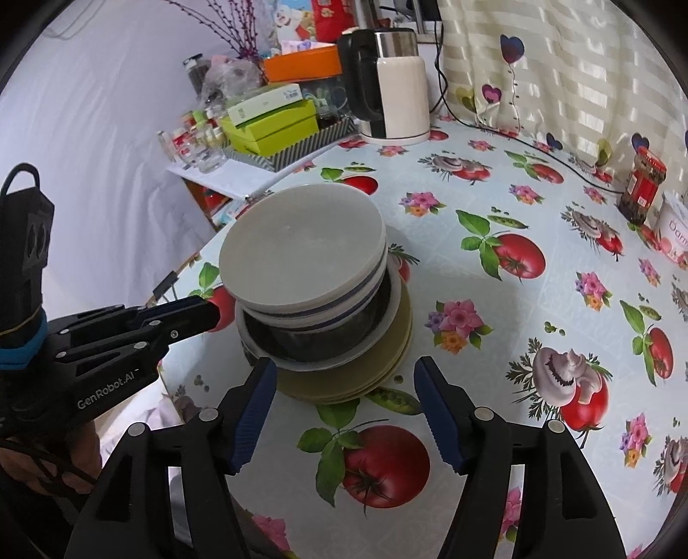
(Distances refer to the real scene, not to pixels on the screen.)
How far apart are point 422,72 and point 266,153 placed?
34.4 centimetres

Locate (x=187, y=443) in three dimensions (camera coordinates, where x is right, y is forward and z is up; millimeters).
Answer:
(-48, 61, -46)

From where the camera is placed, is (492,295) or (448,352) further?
(492,295)

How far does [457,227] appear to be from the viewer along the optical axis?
0.286 meters

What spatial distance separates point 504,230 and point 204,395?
380mm

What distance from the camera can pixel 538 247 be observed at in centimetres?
24.6

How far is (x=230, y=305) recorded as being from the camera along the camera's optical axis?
28.8 cm

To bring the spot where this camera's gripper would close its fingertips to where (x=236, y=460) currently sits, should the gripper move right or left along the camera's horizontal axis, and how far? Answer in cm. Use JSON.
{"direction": "left", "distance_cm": 3.4}

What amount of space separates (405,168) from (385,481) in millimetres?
412

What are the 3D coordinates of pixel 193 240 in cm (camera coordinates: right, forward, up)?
(-67.6, 104.4, 23.7)

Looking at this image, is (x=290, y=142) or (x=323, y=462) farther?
(x=290, y=142)

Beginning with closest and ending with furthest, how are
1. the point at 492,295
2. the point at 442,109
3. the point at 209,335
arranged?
the point at 492,295 < the point at 209,335 < the point at 442,109

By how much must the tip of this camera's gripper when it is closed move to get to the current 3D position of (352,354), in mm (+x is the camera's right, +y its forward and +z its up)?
(5, 31, -1)

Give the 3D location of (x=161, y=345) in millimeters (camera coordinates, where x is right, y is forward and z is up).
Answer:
(-95, 114, -28)

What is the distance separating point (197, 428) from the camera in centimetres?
6.8

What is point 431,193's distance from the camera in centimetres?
33.2

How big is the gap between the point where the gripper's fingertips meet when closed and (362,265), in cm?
5.2

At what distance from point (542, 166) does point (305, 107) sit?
47.8 cm

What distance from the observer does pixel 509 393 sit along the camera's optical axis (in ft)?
0.569

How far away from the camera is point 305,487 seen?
0.164 meters

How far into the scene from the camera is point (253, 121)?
41.8 cm

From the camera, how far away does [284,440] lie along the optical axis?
191mm

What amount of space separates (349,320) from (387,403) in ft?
0.257

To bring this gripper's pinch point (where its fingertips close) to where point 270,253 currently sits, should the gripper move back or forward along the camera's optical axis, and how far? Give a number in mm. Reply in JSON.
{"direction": "forward", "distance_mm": 32}

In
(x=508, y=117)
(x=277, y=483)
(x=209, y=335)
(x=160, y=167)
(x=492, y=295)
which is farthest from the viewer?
(x=160, y=167)

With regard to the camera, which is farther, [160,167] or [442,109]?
[160,167]

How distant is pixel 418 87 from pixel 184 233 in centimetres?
106.0
